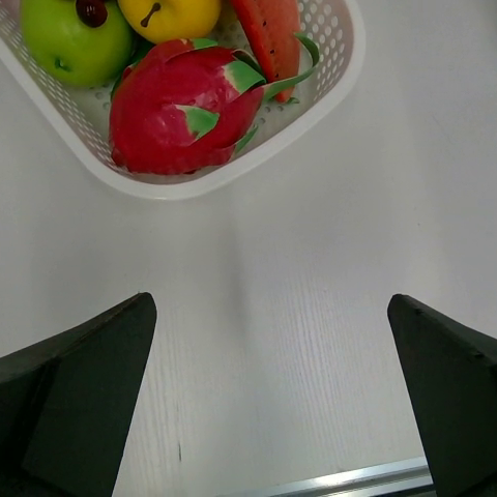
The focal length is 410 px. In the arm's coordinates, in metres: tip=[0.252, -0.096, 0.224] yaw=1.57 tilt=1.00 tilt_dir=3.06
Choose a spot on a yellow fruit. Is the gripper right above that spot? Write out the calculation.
Yellow fruit: pixel (159, 21)
Spot straight below the gripper: (245, 303)
Gap right in the image ≈ -0.070 m
Gap up in the image ≈ 0.201 m
Image right, in the arm's axes = (cos(yaw), sin(yaw)) = (cos(1.57), sin(1.57)) = (0.001, 1.000)
Image up, in the arm's axes = (-sin(yaw), cos(yaw)) = (-1.000, 0.001)
Move = gap right × image right + gap up × image up = -0.070 × (0.001, 1.000) + 0.201 × (-1.000, 0.001) = (-0.201, -0.070) m
New position = tip + move = (0.252, -0.096) + (-0.201, -0.070) = (0.051, -0.166) m
Length of the move = √((-0.201)² + (-0.070)²) = 0.213 m
Lined up (within 0.02 m)? 0.213 ≥ 0.02, so no
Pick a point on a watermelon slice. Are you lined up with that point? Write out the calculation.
Watermelon slice: pixel (270, 21)
Spot straight below the gripper: (245, 303)
Gap right in the image ≈ 0.011 m
Gap up in the image ≈ 0.217 m
Image right, in the arm's axes = (cos(yaw), sin(yaw)) = (cos(1.57), sin(1.57)) = (0.001, 1.000)
Image up, in the arm's axes = (-sin(yaw), cos(yaw)) = (-1.000, 0.001)
Move = gap right × image right + gap up × image up = 0.011 × (0.001, 1.000) + 0.217 × (-1.000, 0.001) = (-0.217, 0.011) m
New position = tip + move = (0.252, -0.096) + (-0.217, 0.011) = (0.035, -0.085) m
Length of the move = √((-0.217)² + 0.011²) = 0.217 m
Lined up (within 0.02 m)? 0.217 ≥ 0.02, so no
